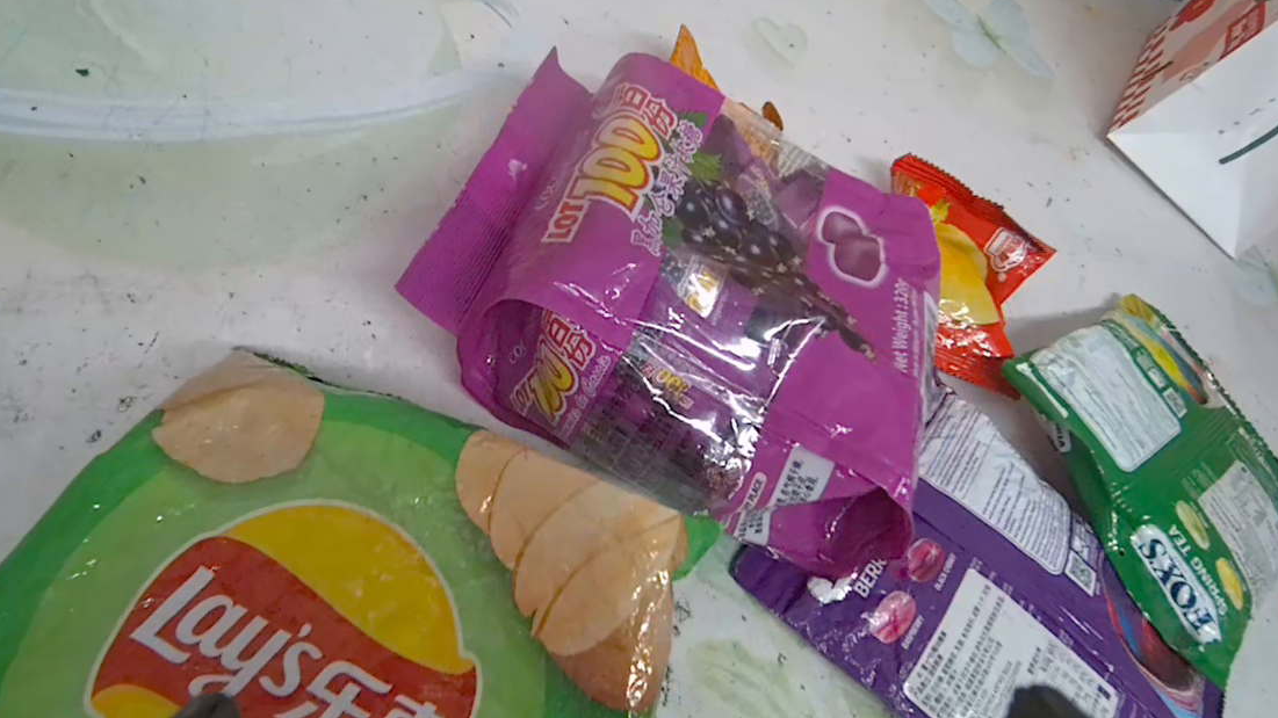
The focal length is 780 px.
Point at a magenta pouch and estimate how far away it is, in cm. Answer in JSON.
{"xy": [685, 294], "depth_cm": 23.5}
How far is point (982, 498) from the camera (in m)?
0.289
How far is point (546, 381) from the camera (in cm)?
24.0
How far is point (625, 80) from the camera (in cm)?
28.8
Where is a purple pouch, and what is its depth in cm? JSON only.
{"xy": [1002, 607], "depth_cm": 26.5}
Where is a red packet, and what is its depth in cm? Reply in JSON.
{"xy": [987, 249], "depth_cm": 36.7}
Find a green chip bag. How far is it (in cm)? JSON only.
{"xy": [1196, 506], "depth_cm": 32.1}
